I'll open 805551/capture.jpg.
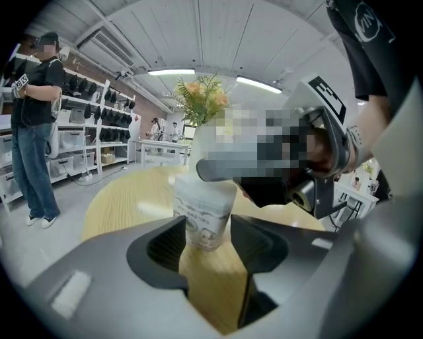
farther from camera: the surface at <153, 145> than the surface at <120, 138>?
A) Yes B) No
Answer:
B) No
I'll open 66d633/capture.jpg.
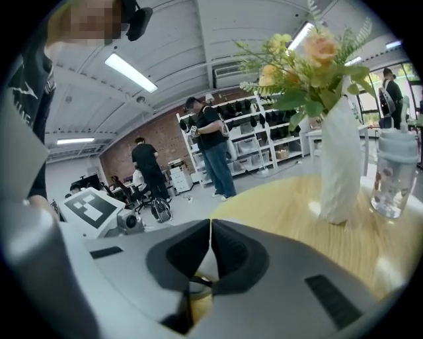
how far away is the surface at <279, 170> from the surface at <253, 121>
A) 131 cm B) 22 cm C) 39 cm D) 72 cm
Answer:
A) 131 cm
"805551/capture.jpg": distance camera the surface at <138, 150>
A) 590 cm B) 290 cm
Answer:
B) 290 cm
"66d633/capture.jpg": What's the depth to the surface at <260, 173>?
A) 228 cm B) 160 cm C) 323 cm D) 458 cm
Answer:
A) 228 cm
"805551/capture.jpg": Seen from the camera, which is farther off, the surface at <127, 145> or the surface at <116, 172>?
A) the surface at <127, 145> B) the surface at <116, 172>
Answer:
A) the surface at <127, 145>
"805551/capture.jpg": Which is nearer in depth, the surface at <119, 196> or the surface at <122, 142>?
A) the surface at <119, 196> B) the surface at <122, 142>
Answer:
A) the surface at <119, 196>
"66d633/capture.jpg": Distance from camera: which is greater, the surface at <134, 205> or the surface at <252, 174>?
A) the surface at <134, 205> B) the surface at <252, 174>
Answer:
A) the surface at <134, 205>
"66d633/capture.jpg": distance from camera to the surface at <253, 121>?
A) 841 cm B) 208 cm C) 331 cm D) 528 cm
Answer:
B) 208 cm
